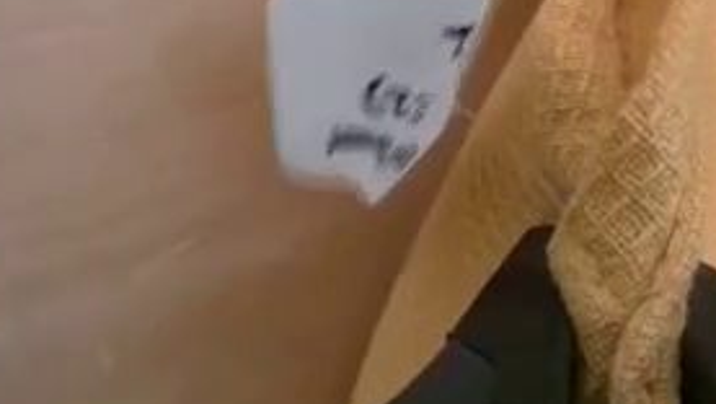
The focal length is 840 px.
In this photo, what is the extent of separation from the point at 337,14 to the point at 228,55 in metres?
0.022

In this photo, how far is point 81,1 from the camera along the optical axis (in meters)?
0.138

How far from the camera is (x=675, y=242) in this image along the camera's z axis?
0.084 metres

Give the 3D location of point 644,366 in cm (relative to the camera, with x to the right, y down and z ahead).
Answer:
(2.6, 1.5, 7.4)

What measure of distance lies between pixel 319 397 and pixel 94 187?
2.20 inches

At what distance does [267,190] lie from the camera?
155 mm

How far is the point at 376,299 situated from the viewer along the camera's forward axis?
16.7 cm

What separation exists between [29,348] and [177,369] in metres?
0.023

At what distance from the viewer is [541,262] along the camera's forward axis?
0.091m

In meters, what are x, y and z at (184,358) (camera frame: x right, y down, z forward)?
(-0.028, 0.026, 0.150)

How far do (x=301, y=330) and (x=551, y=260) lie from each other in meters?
0.079

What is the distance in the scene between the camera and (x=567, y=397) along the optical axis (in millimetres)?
65

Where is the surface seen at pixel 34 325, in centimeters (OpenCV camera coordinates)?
(-4.8, 1.8, 13.9)

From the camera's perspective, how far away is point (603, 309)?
80 millimetres

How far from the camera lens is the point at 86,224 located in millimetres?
141

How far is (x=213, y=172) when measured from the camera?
0.150 meters
